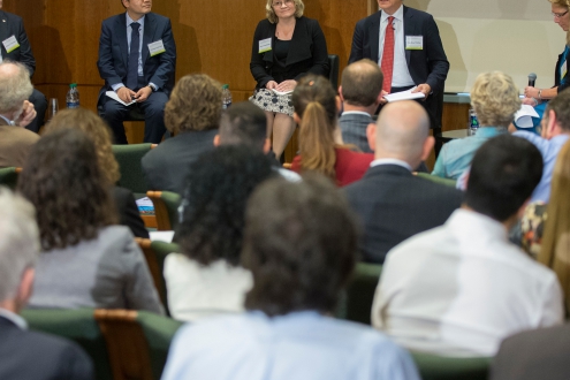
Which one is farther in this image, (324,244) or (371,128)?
(371,128)

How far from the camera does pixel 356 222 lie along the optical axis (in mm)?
3358

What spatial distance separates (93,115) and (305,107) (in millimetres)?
1438

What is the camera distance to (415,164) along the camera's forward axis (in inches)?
238

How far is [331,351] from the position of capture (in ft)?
10.0

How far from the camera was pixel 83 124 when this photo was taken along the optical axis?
6.89 meters

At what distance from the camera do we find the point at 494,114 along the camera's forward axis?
324 inches

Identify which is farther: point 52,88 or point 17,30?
point 52,88

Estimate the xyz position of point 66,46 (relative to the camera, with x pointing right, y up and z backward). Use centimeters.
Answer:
(-207, 136, -1661)

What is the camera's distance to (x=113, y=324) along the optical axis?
14.4 ft

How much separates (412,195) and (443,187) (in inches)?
4.7

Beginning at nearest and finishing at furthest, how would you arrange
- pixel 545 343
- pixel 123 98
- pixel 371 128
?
pixel 545 343, pixel 371 128, pixel 123 98

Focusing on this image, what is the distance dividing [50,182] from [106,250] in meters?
0.29

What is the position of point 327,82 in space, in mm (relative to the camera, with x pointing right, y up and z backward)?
(202, 510, -8317)

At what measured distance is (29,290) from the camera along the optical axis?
371 cm

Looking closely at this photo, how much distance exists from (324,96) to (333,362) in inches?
199

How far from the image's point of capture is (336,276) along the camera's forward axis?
10.5 feet

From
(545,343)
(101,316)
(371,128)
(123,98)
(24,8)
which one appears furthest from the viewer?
(24,8)

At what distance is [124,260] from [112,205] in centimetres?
31

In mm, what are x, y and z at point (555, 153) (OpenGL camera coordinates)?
(1116, 150, -7238)

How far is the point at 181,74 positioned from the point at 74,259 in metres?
11.4

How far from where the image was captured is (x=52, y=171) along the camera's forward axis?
5.07 metres

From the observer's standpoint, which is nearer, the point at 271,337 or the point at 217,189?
the point at 271,337
